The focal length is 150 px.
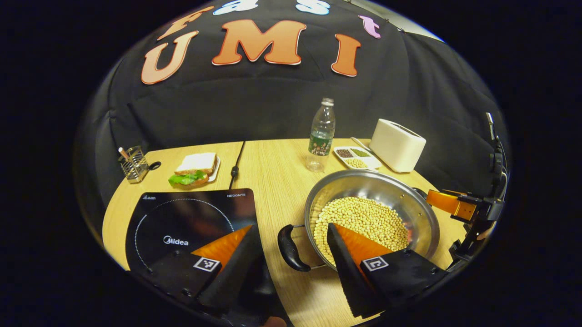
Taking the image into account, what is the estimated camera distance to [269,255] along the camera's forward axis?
0.643ft

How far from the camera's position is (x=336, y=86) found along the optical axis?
1.891 feet

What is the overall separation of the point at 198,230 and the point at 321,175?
339 mm

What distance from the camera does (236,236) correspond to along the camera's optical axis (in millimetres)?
114

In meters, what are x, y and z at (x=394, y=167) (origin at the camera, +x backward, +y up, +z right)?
(-0.423, -0.008, 0.372)

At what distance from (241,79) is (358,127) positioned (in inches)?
26.33

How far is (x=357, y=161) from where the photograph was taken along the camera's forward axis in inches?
17.86

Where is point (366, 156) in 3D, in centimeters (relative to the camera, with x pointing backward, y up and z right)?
(-49.8, 4.3, 28.8)

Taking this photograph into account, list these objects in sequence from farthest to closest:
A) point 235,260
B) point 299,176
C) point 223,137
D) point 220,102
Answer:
point 223,137, point 220,102, point 299,176, point 235,260

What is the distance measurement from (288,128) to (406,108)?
867 mm

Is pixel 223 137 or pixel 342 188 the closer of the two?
pixel 342 188

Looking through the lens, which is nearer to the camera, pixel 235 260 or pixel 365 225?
pixel 235 260

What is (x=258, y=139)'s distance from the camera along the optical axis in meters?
0.656

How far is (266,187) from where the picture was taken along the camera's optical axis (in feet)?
1.135

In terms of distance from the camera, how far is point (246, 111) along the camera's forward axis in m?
0.556

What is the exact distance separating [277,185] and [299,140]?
1.037 ft

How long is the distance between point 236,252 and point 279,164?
35.9 centimetres

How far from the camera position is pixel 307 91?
56.7cm

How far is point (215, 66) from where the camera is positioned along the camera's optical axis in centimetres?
38.5

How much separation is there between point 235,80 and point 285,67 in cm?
21.0

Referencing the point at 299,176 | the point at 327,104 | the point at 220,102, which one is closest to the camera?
the point at 327,104

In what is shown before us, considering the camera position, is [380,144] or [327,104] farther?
[380,144]

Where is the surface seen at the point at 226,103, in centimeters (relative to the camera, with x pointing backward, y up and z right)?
(-50.6, 29.0, -26.3)
